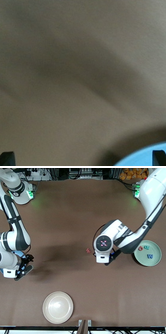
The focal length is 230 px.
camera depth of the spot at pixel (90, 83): 0.229 m
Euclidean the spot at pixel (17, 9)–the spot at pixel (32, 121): 0.115 m
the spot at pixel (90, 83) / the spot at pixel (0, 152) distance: 0.134 m
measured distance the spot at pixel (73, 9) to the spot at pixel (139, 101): 0.108 m
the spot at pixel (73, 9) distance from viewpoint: 0.212 m
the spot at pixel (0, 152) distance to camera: 0.271 m
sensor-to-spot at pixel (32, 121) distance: 0.252 m
